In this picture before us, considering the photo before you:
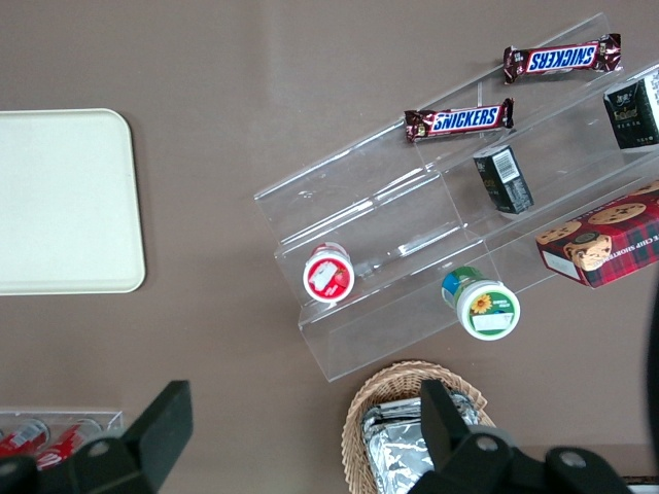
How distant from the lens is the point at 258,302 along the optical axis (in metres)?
0.59

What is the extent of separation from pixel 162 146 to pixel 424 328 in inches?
16.53

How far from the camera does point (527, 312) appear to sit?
23.01 inches

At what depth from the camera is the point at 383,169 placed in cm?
55.0

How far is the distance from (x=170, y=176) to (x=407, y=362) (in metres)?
0.43

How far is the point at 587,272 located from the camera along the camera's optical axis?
1.153 feet

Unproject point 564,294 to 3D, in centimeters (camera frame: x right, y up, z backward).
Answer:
(32.3, -7.2, -57.9)

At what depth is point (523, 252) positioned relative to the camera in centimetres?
48.2

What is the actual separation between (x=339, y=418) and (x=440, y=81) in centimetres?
50.1

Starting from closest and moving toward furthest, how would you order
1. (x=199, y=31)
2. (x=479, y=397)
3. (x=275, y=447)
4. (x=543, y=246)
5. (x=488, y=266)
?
(x=543, y=246), (x=488, y=266), (x=199, y=31), (x=479, y=397), (x=275, y=447)

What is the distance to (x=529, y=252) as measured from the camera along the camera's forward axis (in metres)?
0.48

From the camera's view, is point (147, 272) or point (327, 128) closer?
point (327, 128)

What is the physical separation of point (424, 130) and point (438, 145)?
0.04 m

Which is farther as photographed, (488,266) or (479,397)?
(479,397)

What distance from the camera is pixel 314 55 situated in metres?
0.53

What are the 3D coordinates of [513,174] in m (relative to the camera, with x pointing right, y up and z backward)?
(0.184, 0.072, -0.426)

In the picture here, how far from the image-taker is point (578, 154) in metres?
0.54

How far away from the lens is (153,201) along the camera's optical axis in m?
0.57

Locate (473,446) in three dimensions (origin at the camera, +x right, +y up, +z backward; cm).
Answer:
(3.3, -4.9, -9.9)

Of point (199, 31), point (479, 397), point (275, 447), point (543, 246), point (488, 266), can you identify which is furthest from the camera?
point (275, 447)

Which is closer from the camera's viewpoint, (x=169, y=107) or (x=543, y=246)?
(x=543, y=246)

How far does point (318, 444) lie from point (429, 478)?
0.60 metres

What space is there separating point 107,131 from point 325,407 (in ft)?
1.63
